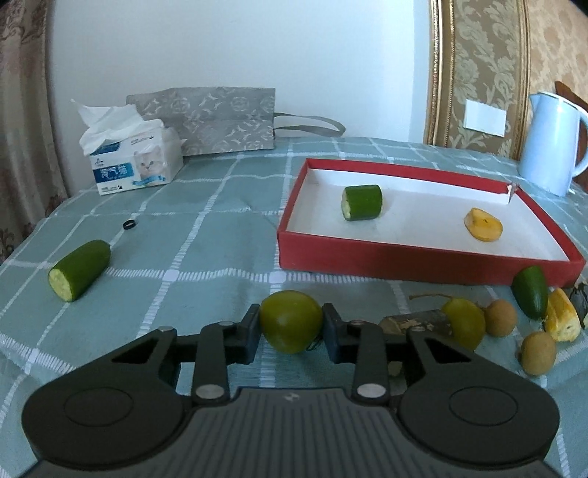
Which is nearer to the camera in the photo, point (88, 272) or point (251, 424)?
point (251, 424)

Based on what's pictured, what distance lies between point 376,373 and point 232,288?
0.473 ft

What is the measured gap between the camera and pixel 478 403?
0.05 metres

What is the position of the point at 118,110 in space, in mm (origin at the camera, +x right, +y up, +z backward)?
(-251, 196, -306)

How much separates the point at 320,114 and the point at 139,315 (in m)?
0.71

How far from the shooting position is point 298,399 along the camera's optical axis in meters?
0.06

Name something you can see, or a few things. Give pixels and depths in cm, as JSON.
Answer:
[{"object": "green checked tablecloth", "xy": [206, 235], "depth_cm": 25.4}, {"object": "gilded wall moulding", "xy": [439, 74], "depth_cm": 54.8}]

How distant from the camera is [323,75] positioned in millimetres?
651

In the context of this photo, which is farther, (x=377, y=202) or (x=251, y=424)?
(x=377, y=202)

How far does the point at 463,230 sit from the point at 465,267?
103 millimetres

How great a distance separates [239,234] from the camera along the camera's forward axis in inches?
10.00

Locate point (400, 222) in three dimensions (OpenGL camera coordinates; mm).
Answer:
(112, 23, -269)

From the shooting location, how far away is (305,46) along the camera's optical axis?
60.4 centimetres

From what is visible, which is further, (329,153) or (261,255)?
(329,153)

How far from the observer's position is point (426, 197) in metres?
0.32

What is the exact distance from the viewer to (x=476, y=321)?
5.13 inches

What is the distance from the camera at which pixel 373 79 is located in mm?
653

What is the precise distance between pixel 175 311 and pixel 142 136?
29.0cm
